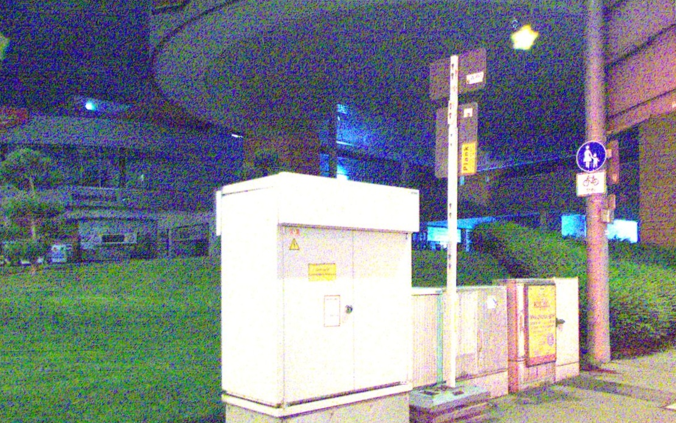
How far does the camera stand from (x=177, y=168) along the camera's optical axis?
52.2 metres

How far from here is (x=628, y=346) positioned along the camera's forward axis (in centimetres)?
906

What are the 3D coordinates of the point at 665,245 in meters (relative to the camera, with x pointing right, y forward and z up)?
(11.29, 20.56, -1.13)

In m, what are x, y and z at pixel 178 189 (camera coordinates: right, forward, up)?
(-16.67, 63.94, 2.16)

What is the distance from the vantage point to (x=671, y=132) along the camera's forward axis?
2540 centimetres

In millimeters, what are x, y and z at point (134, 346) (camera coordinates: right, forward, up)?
(-2145, 6321, -1372)

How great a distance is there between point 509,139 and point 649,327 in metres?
41.5

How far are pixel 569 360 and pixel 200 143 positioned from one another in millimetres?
49462

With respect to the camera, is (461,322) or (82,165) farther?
(82,165)

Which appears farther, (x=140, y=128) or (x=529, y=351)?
(x=140, y=128)

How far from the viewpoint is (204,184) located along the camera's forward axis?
176ft

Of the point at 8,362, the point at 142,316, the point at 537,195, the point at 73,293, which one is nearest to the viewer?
the point at 8,362

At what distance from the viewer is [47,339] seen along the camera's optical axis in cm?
604

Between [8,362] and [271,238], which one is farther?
[8,362]

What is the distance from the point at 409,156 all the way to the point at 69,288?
1888 inches

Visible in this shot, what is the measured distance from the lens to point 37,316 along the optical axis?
264 inches

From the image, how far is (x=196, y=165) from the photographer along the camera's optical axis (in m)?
53.3

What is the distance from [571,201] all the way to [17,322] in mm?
42341

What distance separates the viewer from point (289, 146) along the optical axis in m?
45.7

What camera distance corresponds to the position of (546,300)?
22.3 feet

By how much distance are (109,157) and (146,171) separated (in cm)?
388

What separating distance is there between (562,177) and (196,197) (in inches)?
1184

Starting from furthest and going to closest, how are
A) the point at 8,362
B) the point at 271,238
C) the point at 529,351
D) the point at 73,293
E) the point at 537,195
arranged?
the point at 537,195, the point at 73,293, the point at 529,351, the point at 8,362, the point at 271,238
